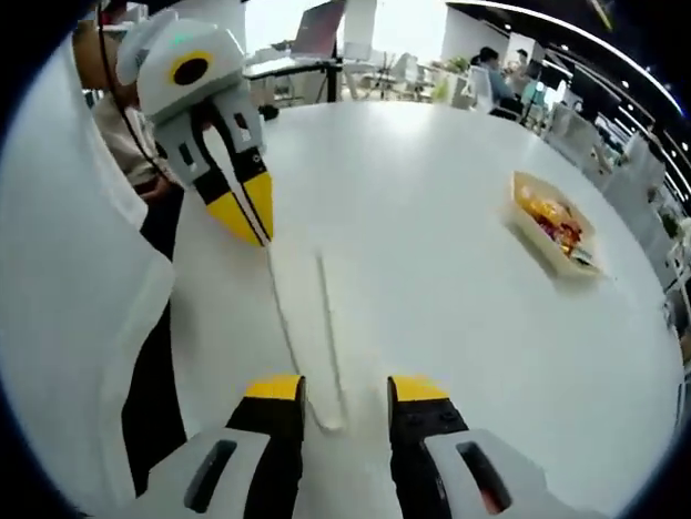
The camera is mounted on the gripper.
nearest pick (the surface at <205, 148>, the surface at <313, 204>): The surface at <205, 148>.
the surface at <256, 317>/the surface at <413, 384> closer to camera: The surface at <413, 384>.
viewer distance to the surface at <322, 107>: 48cm.
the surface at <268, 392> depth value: 8cm.
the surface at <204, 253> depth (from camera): 20cm.
